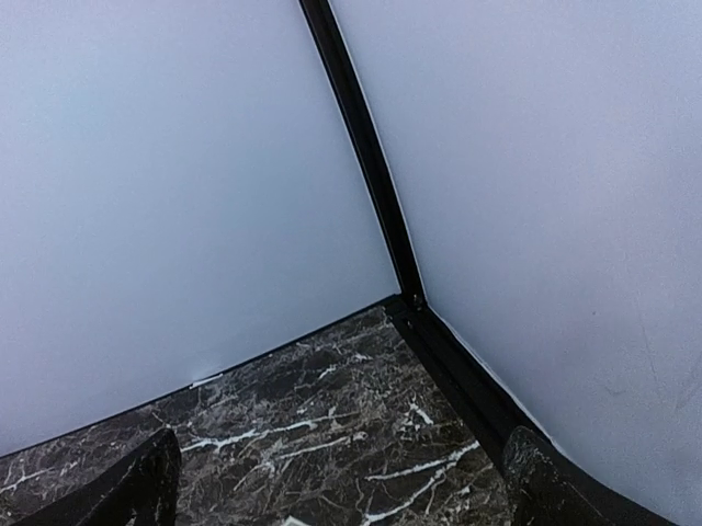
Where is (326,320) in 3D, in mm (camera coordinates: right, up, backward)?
(-24, -93, -612)

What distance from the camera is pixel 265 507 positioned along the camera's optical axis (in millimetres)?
334

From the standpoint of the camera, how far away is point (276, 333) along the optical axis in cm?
59.8

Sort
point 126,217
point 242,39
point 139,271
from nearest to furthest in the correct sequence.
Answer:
point 242,39
point 126,217
point 139,271

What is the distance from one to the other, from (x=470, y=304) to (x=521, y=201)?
20.1 centimetres

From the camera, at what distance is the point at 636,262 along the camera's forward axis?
15.3cm

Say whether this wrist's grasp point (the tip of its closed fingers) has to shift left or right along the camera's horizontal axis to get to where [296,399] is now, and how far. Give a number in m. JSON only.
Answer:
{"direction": "left", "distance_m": 0.058}

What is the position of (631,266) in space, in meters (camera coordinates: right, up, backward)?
(0.154, -0.002, -0.158)

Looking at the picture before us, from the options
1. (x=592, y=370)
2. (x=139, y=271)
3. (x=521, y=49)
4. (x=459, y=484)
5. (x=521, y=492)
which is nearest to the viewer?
(x=521, y=492)

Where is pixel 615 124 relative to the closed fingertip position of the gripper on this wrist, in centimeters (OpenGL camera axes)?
(12.7, 11.6, -4.0)

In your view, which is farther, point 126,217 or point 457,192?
point 126,217

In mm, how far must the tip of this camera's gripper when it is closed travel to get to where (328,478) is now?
306

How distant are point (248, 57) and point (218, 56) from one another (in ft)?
0.131

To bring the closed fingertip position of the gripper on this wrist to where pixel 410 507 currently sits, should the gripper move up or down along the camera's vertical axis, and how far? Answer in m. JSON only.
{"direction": "down", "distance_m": 0.171}

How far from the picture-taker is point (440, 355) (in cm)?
45.7

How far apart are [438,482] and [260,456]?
0.689 feet

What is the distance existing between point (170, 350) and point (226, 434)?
19.1 cm

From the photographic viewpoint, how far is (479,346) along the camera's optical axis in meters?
0.433

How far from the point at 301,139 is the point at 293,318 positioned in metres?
0.277

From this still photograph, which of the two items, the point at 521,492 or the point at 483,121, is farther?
the point at 483,121

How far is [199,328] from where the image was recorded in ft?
1.841

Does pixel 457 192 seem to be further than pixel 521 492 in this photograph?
Yes

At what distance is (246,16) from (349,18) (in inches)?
5.75

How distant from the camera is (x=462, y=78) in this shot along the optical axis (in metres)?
0.241

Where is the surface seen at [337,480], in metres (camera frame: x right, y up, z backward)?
(-0.003, -0.222, -0.342)

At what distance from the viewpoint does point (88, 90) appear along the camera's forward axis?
39.5cm

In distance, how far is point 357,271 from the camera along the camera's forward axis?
59.5 centimetres
